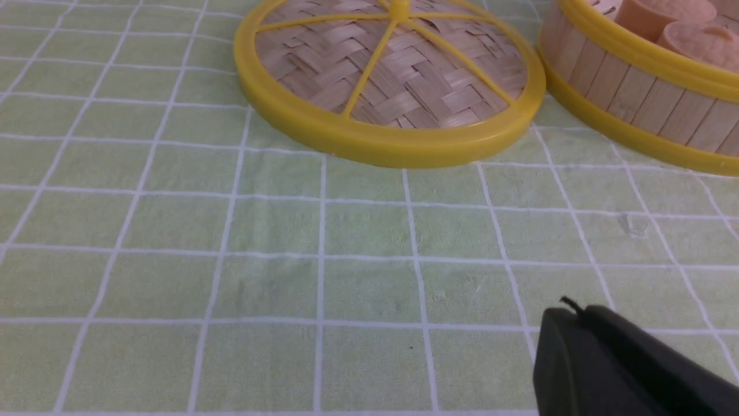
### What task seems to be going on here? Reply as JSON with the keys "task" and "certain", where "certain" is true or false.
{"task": "handling a round woven container and its lid", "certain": false}

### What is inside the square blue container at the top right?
The container is round with a yellow rim, not square and blue; it holds pinkish-brown objects.

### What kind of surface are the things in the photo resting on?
A pale green surface with a grid of light lines

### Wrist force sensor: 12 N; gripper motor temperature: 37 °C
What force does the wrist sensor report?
The wrist sensor reports a force of 12 N.

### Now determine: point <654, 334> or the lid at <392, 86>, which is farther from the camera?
lid at <392, 86>

